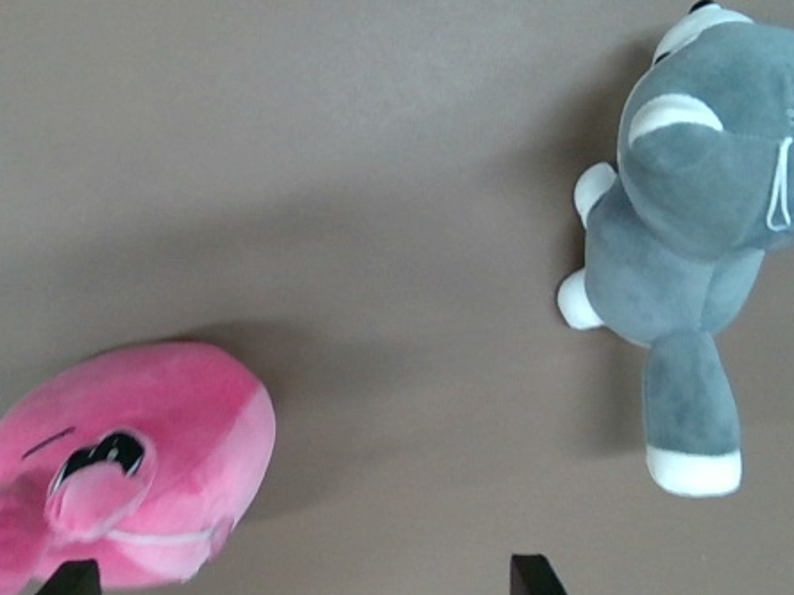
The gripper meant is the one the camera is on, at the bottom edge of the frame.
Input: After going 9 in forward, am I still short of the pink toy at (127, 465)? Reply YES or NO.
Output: NO
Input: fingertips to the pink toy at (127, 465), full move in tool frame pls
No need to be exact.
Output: Left: 9 cm / down: 3 cm / forward: 16 cm
